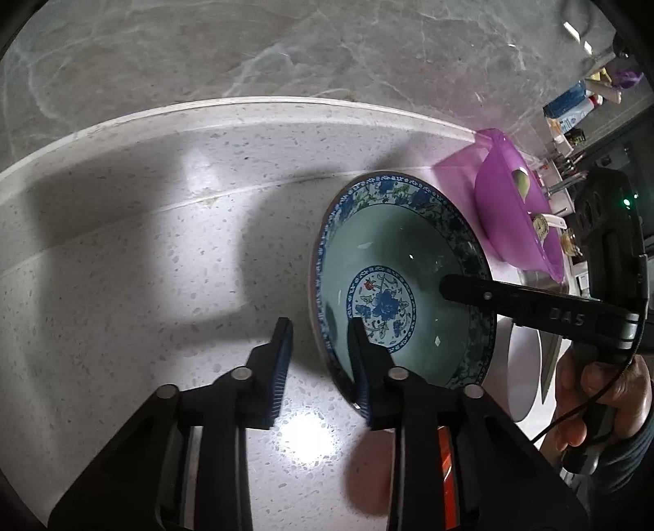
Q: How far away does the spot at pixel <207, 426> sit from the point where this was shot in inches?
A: Roughly 2.1 inches.
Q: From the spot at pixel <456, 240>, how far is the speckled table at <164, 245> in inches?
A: Roughly 8.4 inches.
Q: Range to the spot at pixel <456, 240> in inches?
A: Roughly 7.1 inches.
